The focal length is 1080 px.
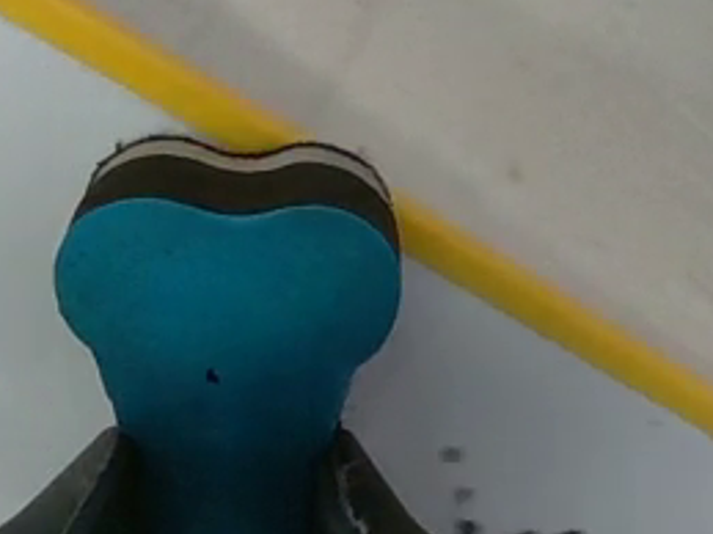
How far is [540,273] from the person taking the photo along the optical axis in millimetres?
194

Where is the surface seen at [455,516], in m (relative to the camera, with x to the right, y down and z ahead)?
(0.019, 0.048, 0.205)

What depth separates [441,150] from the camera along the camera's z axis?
199 millimetres

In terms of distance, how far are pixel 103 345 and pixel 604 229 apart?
0.099 m

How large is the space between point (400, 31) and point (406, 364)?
62mm

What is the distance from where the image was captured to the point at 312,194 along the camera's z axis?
0.119 m

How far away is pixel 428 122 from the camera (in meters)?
0.199

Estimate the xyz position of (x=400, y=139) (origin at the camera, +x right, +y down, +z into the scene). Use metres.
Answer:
(0.008, -0.023, 0.202)

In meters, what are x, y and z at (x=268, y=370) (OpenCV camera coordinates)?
(-0.010, 0.012, 0.122)

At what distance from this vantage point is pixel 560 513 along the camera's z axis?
197 mm

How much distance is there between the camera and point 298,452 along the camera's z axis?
0.129m

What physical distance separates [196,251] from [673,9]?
10.2 centimetres

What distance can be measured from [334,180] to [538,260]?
8.0cm

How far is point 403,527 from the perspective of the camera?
10.6cm

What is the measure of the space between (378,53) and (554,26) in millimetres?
32

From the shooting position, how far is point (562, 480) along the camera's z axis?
196 millimetres

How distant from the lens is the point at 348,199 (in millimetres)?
119
